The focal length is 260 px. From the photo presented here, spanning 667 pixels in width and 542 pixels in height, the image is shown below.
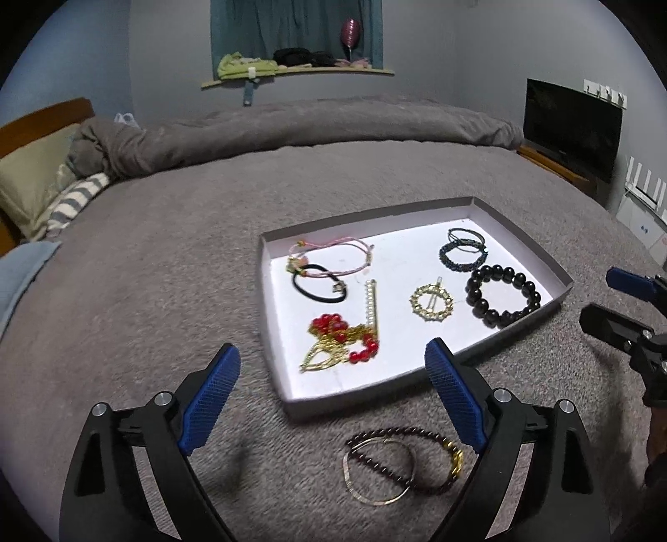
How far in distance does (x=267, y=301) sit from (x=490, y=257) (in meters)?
0.249

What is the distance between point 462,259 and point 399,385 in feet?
0.586

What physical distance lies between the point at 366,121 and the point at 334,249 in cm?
58.0

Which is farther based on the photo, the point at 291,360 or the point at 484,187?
the point at 484,187

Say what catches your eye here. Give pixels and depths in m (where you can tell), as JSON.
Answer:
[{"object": "gold bangle", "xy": [399, 464]}, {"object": "black hair tie", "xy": [318, 287]}, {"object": "shallow grey tray", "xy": [417, 206], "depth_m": 0.295}, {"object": "pearl hair clip", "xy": [370, 302], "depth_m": 0.223}, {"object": "dark TV", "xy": [571, 129]}, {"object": "black bead bracelet", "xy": [502, 296]}]

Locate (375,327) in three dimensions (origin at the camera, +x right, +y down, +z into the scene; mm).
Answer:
(34, 42, 202)

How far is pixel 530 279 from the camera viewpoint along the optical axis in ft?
0.751

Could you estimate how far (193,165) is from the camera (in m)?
0.616

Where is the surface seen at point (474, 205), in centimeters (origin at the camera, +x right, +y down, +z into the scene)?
(19.6, -9.7, 30.8)

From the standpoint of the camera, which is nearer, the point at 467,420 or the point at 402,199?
the point at 467,420

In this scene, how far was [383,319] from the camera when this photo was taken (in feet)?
0.690

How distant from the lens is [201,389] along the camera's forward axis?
0.076 meters

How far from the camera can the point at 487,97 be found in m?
1.448

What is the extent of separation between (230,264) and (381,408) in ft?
0.710

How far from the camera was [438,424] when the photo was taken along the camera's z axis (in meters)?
0.140

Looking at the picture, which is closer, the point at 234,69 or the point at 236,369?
the point at 236,369

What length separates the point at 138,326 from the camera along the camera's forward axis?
206 mm

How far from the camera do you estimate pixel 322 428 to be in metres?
0.145
